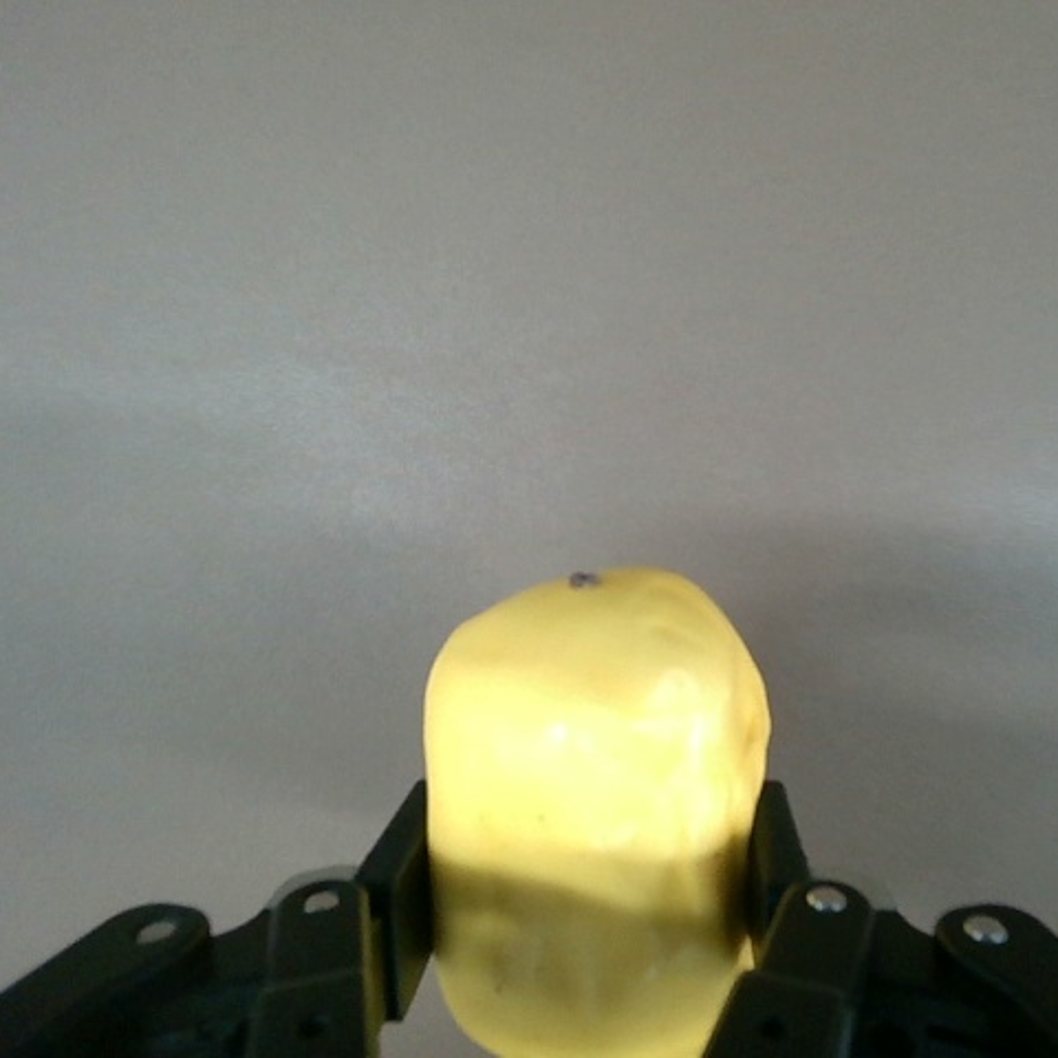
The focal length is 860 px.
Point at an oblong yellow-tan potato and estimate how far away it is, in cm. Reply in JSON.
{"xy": [598, 706], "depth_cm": 12.6}
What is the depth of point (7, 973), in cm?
28.4
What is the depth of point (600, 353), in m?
0.27
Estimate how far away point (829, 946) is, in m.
0.10
